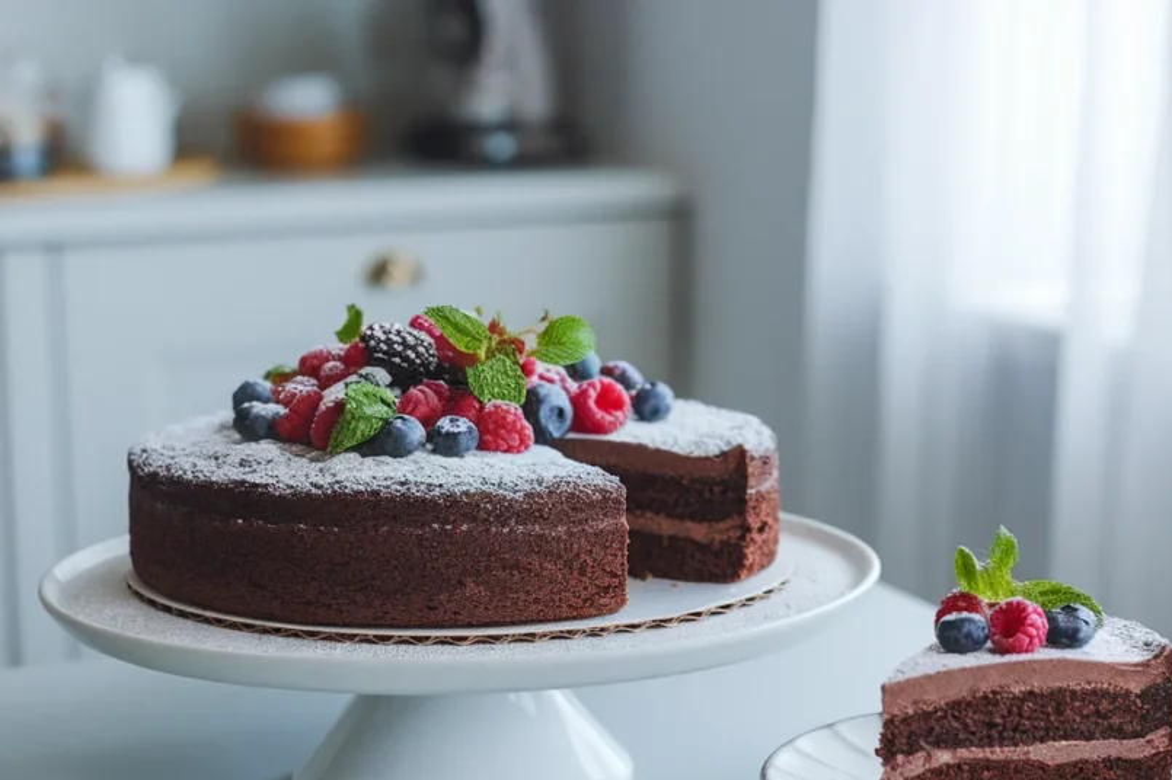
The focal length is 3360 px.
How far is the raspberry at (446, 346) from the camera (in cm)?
127.6
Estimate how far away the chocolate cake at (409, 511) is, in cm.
122.8
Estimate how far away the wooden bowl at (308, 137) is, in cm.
236.5
